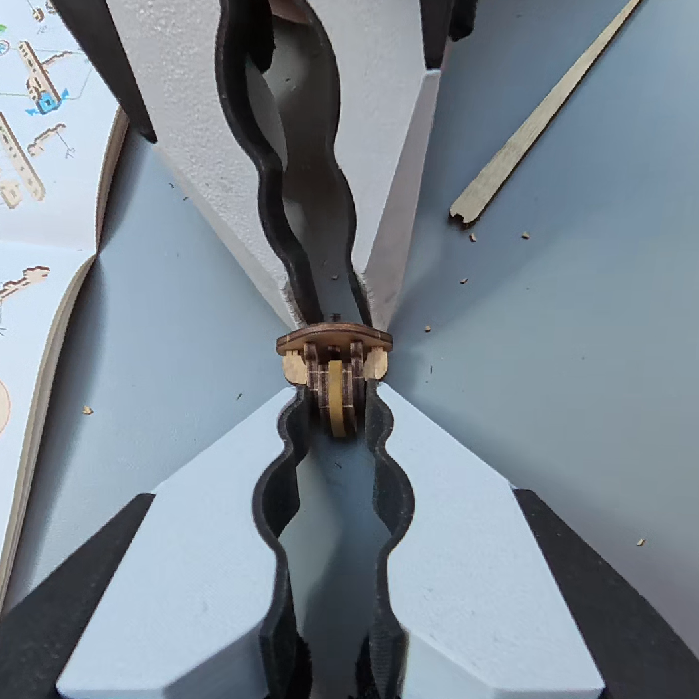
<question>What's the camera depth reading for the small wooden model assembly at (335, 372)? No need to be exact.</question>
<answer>About 14 cm</answer>
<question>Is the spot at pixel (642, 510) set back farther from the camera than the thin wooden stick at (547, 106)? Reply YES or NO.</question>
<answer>NO</answer>
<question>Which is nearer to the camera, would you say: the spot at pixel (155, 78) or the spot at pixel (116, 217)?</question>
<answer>The spot at pixel (155, 78)</answer>
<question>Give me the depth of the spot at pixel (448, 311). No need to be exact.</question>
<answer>About 17 cm</answer>
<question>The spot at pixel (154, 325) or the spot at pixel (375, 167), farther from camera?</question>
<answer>The spot at pixel (154, 325)</answer>
